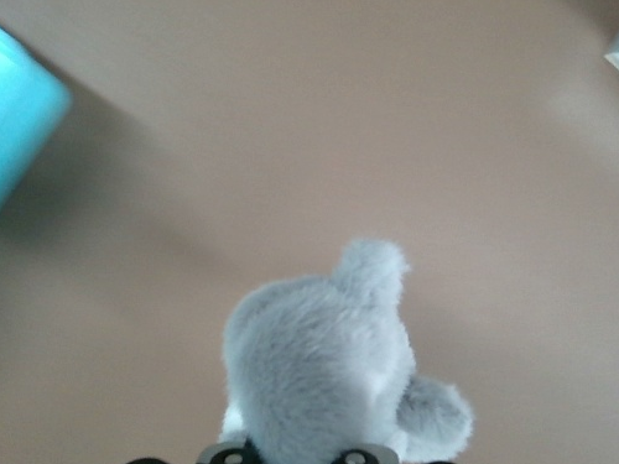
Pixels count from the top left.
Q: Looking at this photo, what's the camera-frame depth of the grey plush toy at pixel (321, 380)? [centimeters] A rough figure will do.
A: 13cm from the camera.
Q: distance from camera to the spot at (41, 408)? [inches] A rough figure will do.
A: It's roughly 15in from the lens.
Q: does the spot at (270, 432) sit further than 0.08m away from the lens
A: yes
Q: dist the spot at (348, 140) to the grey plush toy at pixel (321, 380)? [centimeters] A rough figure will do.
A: Straight line: 27cm.
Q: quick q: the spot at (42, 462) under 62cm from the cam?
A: yes
